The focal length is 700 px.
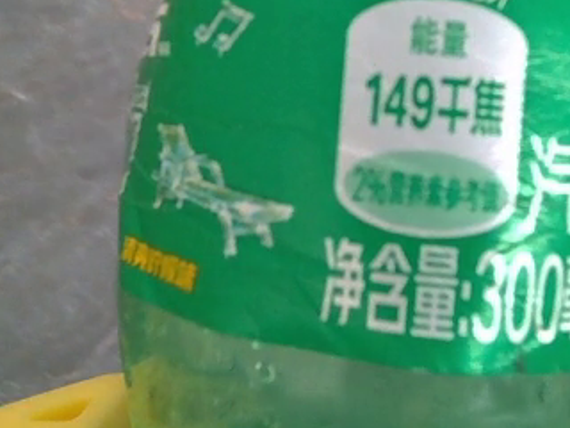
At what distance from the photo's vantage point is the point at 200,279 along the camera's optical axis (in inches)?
2.48

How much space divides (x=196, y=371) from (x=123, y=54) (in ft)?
1.352

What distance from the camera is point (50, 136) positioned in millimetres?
423

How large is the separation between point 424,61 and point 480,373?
25 millimetres

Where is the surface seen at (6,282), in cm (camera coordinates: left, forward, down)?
(14.2, 38.4, 3.4)

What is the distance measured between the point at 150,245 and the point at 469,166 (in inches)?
1.20

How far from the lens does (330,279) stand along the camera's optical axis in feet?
0.189

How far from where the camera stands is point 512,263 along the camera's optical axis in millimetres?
55

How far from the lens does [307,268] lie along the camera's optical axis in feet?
0.191

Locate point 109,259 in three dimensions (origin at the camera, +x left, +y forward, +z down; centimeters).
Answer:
(9.2, 38.9, 2.3)

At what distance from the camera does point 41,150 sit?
0.419 meters

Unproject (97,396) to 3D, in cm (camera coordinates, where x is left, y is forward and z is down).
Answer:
(2.2, 8.7, 2.1)

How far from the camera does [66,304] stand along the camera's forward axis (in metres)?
0.379

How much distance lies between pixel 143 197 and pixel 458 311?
0.102 feet

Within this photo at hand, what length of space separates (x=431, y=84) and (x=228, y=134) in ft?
0.059

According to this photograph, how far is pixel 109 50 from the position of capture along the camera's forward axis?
1.477 feet

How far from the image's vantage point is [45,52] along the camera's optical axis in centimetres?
45.0
